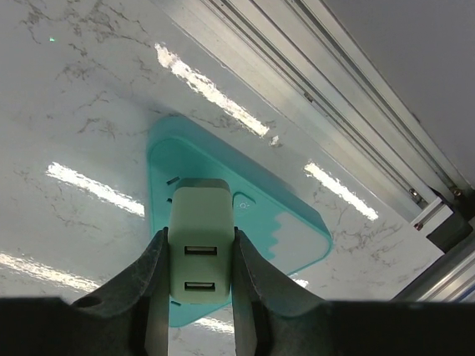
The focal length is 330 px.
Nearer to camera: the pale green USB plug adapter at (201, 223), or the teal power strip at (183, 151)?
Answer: the pale green USB plug adapter
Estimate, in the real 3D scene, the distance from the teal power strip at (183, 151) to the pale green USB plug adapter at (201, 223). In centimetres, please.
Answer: roughly 5.6 centimetres
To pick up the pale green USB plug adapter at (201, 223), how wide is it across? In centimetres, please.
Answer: roughly 2.5 centimetres
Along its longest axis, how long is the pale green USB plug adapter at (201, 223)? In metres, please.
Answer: roughly 0.055 metres
